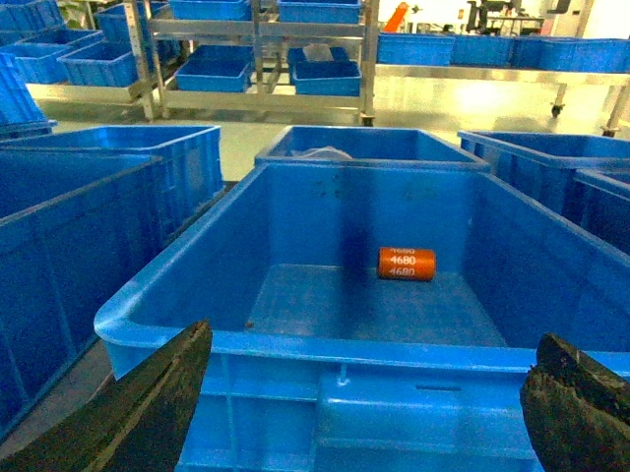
What is the distance between the camera and the orange cap at (406, 262) (mm)? Tell me briefly. -> It's about 561 mm away.
What is the distance between the camera and the spot at (370, 399) (mm)? Tell me briefly. -> It's about 169 mm away.
What is the distance between the camera and the spot at (336, 295) (mm)? Tell me briefly. -> It's about 525 mm away.
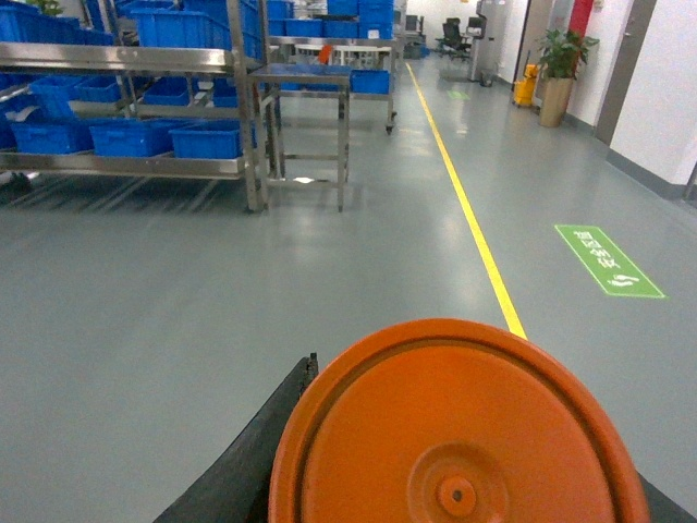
What is the distance between the camera and the spot at (256, 88) (mm)? Tell me briefly. -> It's about 2375 mm away.
What is the distance between the camera and the round orange plastic cap at (457, 429) (mm)? Tell me briefly. -> It's about 66 mm away.
What is the distance between the camera and the spot at (160, 32) (mm)? Tell me briefly. -> It's about 2069 mm away.
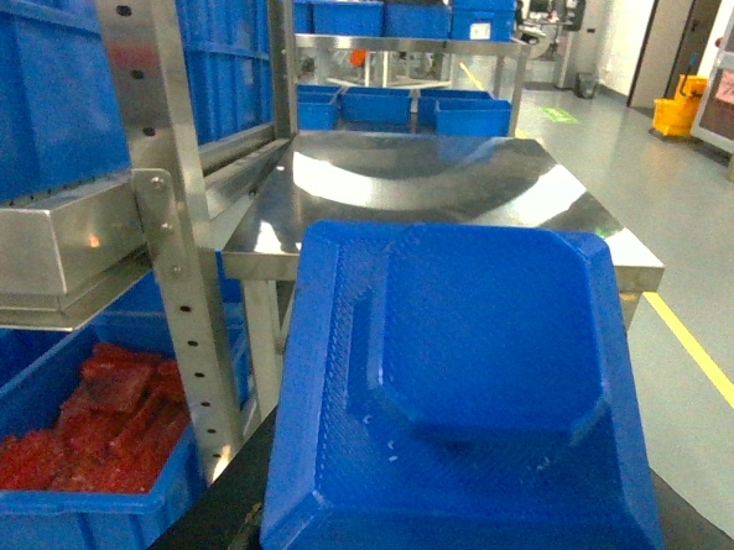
What is the distance between the camera and the blue crate at (56, 523) (mm)? Tell me briefly. -> It's about 628 mm away.
What is the distance between the camera and the spot at (161, 228) (mm)? Tell me briefly. -> It's about 510 mm away.
What is the distance between the camera and the spot at (341, 360) (mm)? Tell me briefly. -> It's about 64 mm away.
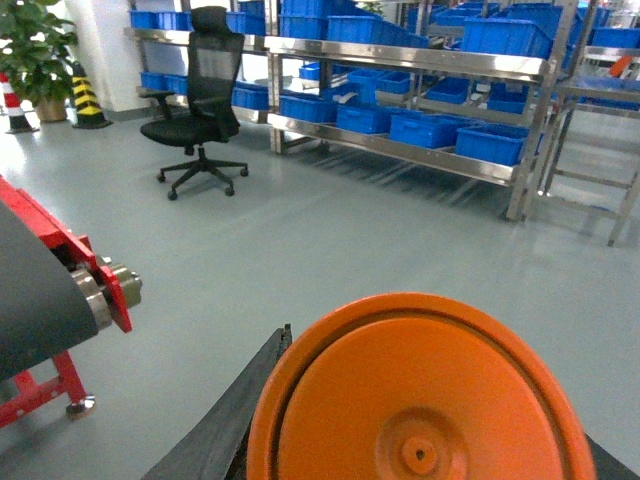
What is the distance between the camera and the spot at (58, 345) (mm)? Tell me briefly. -> It's about 484 mm away.
What is the distance between the camera and the orange cap at (419, 400) (mm)? Tell me briefly. -> It's about 66 mm away.
What is the distance between the camera and the spot at (136, 293) (mm)? Tell me briefly. -> It's about 562 mm away.
